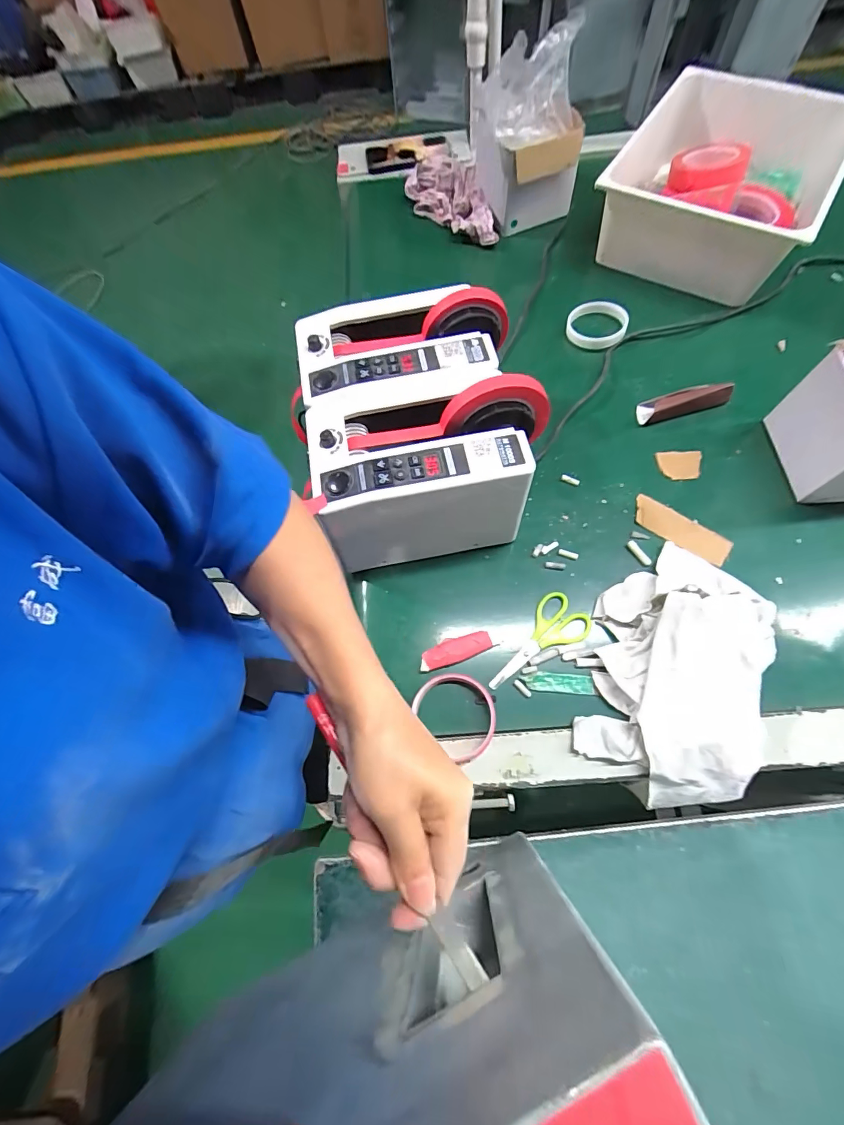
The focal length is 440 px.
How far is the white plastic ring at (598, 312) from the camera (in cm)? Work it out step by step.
Edge pixels: (565, 326), (628, 325)
Actual size parallel to the image plane: about 9.3 cm
Size in the image = sqrt((628 - 565)^2 + (326 - 325)^2) = 63 px
Depth = focal length * actual size / size in the image = 440 * 9.3 / 63 = 65.0 cm
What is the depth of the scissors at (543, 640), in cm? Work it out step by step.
Edge pixels: (554, 592), (492, 691)
Actual size parallel to the image plane: about 12.8 cm
Size in the image = sqrt((554 - 492)^2 + (691 - 592)^2) = 117 px
Depth = focal length * actual size / size in the image = 440 * 12.8 / 117 = 48.1 cm
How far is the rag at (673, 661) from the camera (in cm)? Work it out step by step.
Edge pixels: (670, 543), (670, 809)
Actual size parallel to the image plane: about 26.5 cm
Size in the image = 809 - 543 = 266 px
Depth = focal length * actual size / size in the image = 440 * 26.5 / 266 = 43.8 cm
